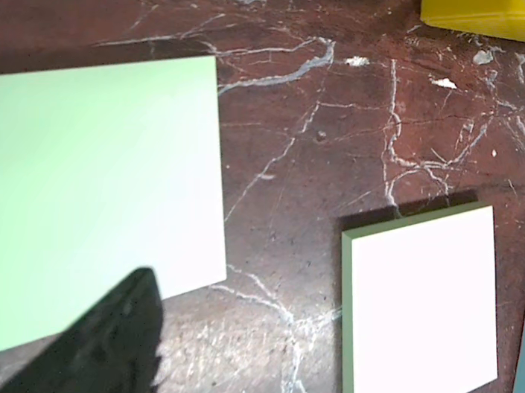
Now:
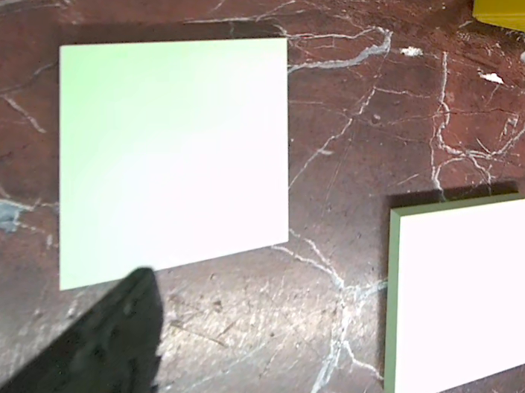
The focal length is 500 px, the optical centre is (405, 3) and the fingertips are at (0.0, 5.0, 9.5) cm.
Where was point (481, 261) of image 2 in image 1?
[442, 276]
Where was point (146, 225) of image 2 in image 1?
[57, 277]
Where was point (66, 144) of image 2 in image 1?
out of view
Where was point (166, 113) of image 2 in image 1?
[76, 148]
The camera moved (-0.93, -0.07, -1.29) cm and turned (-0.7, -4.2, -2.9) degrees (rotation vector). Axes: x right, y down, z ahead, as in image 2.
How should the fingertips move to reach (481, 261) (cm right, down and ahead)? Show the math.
Same point in image 1: (442, 276)
Lens distortion: small
With the camera's turn undone = (442, 276) rotated by (0.7, 4.2, 2.9) degrees = (465, 272)
Shift in x = 465 - 481 = -16 px
Pixels from centre = 465 - 405 = 60 px
Depth = (focal length × move right - pixels from centre × move ahead) / shift = (500 × (-0.93) - 60 × (-1.29)) / (-16) = (-465 - (-77.4)) / (-16) = -387.6 / (-16) = 24.2 cm
Right of the camera ≈ 3.7 cm
Down from the camera ≈ 11.7 cm
Offset = (right, down, depth) - fingertips = (3.7, 11.7, 24.2) - (0.0, 5.0, 9.5) = (3.7, 6.7, 14.7) cm
Between the fingers? no
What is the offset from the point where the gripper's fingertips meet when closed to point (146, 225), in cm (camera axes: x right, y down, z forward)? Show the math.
Same point in image 1: (57, 277)
Lens distortion: small
With the camera's turn undone = (57, 277) rotated by (0.7, 4.2, 2.9) degrees = (98, 240)
Shift in x = 98 - 146 = -48 px
Pixels from centre = 98 - 405 = -307 px
Depth = (focal length × move right - pixels from centre × move ahead) / shift = (500 × (-0.93) - (-307) × (-1.29)) / (-48) = (-465 - 396.03) / (-48) = -861.03 / (-48) = 17.9 cm
Right of the camera ≈ -9.3 cm
Down from the camera ≈ 7.5 cm
Offset = (right, down, depth) - fingertips = (-9.3, 7.5, 17.9) - (0.0, 5.0, 9.5) = (-9.3, 2.5, 8.4) cm
Between the fingers? no
